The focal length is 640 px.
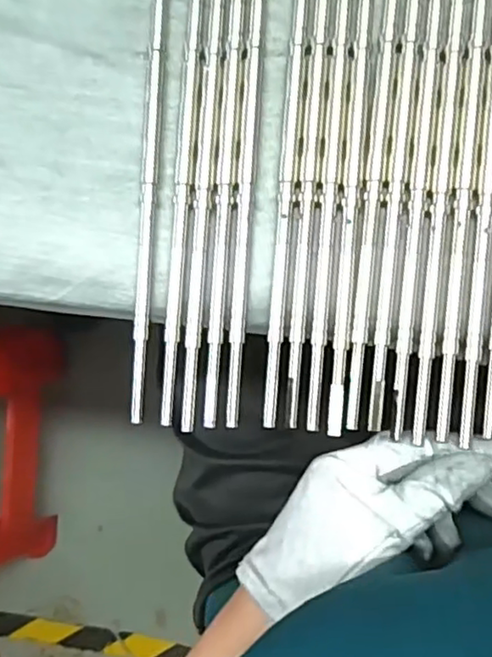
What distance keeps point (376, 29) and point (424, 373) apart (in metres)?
0.16

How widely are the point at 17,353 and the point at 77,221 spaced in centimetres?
68.6

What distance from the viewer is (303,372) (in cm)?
28.5

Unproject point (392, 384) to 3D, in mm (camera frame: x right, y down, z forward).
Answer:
(65, 25, 280)

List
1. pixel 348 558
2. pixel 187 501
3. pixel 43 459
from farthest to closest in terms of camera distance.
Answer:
pixel 43 459, pixel 187 501, pixel 348 558

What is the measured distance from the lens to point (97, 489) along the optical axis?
1.10 metres

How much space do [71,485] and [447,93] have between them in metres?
0.96

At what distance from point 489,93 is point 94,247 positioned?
0.20m

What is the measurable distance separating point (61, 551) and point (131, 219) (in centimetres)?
92.7

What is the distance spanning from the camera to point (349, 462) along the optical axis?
0.940 feet

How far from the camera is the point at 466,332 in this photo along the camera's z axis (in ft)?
0.91

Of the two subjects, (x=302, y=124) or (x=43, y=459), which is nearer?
(x=302, y=124)

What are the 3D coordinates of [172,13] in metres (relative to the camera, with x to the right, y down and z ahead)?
(-0.036, -0.155, 0.312)

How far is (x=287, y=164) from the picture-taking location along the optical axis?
0.29m

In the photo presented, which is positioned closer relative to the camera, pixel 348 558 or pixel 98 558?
pixel 348 558

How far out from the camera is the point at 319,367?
28.4cm

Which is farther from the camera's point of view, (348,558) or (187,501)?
(187,501)

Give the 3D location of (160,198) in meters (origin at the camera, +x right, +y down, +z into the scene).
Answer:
(-0.041, -0.062, 0.304)

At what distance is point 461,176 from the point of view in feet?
0.93

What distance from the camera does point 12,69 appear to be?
1.039 ft

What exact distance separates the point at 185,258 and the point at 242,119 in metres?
0.07

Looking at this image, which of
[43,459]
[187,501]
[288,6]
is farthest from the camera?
[43,459]

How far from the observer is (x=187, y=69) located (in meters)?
0.30
